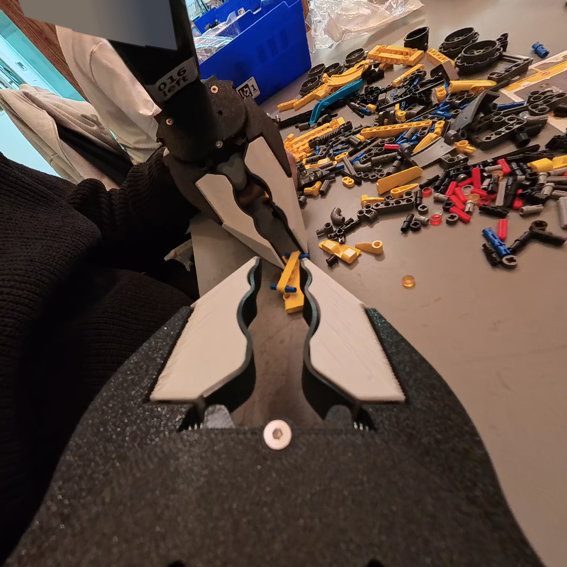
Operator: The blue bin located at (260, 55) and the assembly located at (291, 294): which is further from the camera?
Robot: The blue bin.
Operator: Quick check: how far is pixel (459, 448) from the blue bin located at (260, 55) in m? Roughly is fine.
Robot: Around 0.58 meters.
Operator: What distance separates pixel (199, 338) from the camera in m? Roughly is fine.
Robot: Around 0.08 meters.
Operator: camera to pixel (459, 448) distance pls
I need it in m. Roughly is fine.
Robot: Around 0.05 meters.
